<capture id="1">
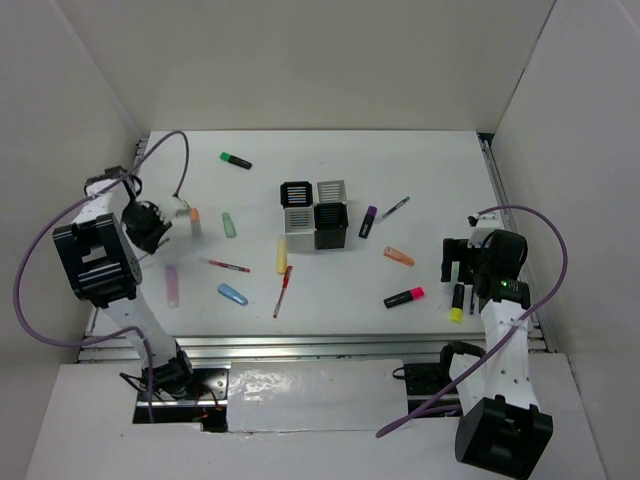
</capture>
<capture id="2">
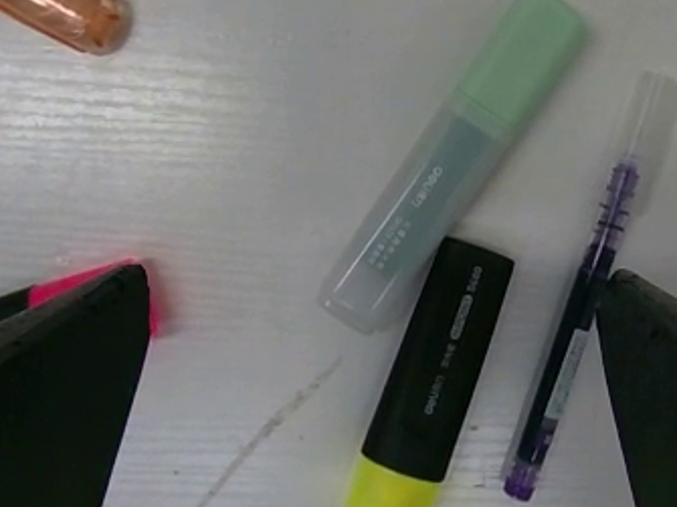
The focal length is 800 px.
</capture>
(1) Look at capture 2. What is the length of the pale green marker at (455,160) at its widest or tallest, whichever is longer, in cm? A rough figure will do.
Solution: 12 cm
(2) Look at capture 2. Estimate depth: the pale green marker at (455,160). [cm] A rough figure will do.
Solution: 24 cm
